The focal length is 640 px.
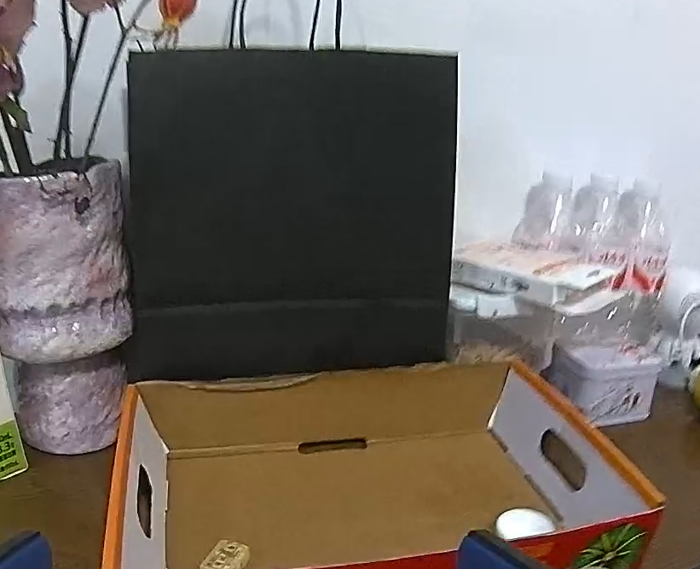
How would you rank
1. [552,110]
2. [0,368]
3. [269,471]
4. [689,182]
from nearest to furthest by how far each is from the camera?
[0,368] < [269,471] < [552,110] < [689,182]

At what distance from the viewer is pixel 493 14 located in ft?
1.935

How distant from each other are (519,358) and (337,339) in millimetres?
182

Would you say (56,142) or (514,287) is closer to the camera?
(56,142)

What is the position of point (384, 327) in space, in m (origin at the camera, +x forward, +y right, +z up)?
(0.522, 0.029, -0.034)

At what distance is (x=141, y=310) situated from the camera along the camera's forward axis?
47.5cm

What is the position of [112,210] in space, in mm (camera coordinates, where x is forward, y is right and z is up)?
(463, -180, 61)

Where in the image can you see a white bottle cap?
(523, 522)

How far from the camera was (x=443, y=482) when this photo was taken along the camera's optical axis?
48.5 centimetres

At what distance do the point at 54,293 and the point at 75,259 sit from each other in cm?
3.0

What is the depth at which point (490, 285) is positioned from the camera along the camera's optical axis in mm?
553

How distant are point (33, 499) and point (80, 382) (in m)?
0.104

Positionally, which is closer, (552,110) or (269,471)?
(269,471)

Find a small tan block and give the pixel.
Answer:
(225, 557)

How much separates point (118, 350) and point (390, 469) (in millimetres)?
246

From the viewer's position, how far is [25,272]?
42.9 centimetres

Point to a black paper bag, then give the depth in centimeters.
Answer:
(292, 212), 48.5 centimeters

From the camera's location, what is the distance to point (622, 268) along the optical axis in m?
0.647

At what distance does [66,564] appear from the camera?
362 millimetres

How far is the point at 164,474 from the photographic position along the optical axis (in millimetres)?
460
